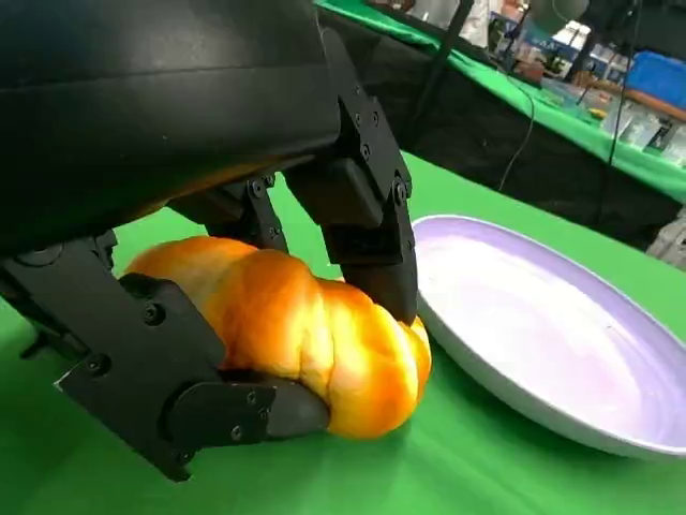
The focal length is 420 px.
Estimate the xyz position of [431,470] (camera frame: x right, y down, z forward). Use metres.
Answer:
(0.030, 0.078, 0.155)

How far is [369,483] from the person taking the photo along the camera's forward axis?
0.465 ft

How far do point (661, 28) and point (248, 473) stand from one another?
2.563 meters

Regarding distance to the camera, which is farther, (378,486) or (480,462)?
(480,462)

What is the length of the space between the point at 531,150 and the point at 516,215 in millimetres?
496

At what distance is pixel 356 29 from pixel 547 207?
560 mm

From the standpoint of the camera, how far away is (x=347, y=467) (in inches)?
5.67

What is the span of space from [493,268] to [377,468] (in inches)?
8.08

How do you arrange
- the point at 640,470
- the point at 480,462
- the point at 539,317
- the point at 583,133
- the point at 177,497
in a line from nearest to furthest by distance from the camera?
the point at 177,497
the point at 480,462
the point at 640,470
the point at 539,317
the point at 583,133

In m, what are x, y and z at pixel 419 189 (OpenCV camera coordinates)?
(0.071, -0.070, 0.425)

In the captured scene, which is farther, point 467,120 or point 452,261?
point 467,120

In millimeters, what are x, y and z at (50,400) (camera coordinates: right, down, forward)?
(-91, 44, 128)

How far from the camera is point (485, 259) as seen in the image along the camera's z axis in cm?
31.9

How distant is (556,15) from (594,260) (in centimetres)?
128.2

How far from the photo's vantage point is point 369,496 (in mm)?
138

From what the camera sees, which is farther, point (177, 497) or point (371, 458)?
point (371, 458)

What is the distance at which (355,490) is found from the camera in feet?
0.452

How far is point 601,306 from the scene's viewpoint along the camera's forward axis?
12.10 inches

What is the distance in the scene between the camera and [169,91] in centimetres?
6.1

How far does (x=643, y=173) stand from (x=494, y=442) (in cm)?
91.0

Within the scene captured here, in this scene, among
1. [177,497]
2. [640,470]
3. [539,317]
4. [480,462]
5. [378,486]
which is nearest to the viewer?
[177,497]

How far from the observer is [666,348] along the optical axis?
10.58 inches

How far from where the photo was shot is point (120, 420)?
2.91 inches
